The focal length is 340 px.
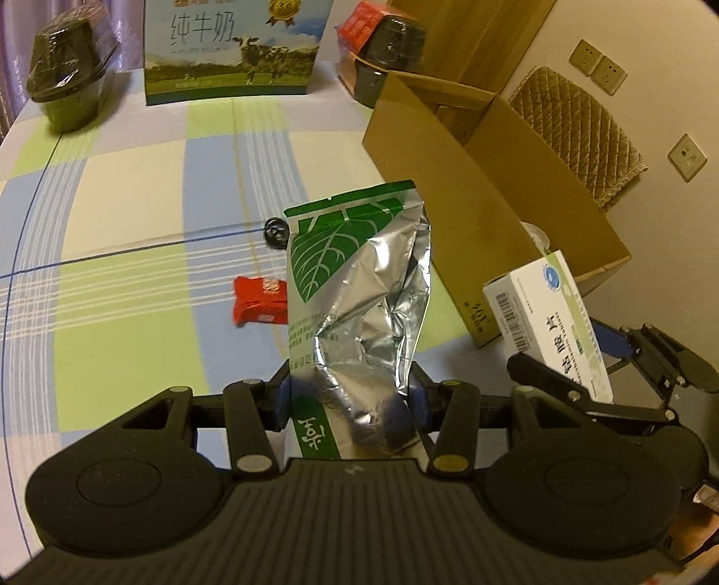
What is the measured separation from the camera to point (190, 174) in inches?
14.07

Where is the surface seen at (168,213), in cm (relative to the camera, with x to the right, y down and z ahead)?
(-20.3, -8.0, 32.2)

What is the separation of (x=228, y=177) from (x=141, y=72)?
1.252ft

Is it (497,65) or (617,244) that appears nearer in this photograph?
(617,244)

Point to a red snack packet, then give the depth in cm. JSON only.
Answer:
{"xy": [260, 299], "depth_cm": 28.1}

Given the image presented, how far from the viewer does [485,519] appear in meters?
0.044

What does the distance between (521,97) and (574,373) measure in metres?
0.911

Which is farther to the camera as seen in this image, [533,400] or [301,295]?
[301,295]

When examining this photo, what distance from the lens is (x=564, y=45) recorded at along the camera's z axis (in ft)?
2.061

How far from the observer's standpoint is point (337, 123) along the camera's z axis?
49.3 centimetres

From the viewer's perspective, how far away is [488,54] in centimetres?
73.4

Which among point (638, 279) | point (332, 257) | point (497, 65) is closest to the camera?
point (332, 257)

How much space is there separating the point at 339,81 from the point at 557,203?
46.4 centimetres

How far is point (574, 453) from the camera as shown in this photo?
0.179ft

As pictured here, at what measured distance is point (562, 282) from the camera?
0.196m

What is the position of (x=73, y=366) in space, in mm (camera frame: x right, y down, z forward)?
(-247, 71, 213)

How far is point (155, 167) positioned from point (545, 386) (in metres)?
0.449

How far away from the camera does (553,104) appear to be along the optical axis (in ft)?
2.289

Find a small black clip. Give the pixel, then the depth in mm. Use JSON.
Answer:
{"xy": [275, 231], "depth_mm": 335}

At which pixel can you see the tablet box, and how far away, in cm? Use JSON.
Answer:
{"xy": [539, 315], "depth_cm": 17.6}
